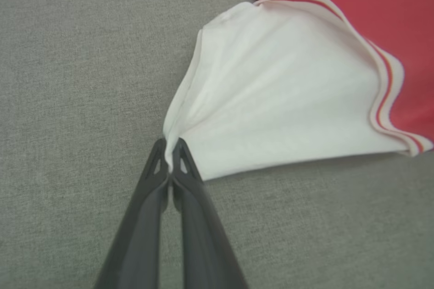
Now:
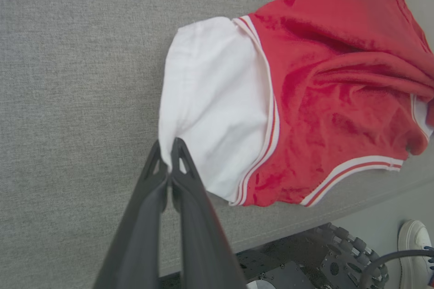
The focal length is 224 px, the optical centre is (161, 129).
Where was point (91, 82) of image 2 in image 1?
[280, 252]
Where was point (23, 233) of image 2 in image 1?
out of view
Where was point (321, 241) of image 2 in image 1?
out of view
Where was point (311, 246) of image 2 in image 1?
out of view
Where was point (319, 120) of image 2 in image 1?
out of view
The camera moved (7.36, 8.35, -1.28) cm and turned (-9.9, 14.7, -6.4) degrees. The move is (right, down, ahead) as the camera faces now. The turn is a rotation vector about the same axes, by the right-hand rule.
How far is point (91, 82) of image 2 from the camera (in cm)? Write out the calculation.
Match in image 1: (280, 252)
Lens distortion: small
Without the rotation = (280, 252) rotated by (9.9, -14.7, 6.4) degrees = (198, 205)
Shift in y = 205 - 82 = 123 px
Pixels from centre = 205 - 129 = 76 px
Depth = (focal length · move down - pixels from centre · move ahead) / shift = (224 · 8.35 - 76 · (-1.28)) / 123 = (1870.4 - (-97.28)) / 123 = 1967.68 / 123 = 16.0 cm
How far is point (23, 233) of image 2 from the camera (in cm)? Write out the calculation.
Match in image 1: out of view, so can't triangulate
Depth ≈ 13.7 cm
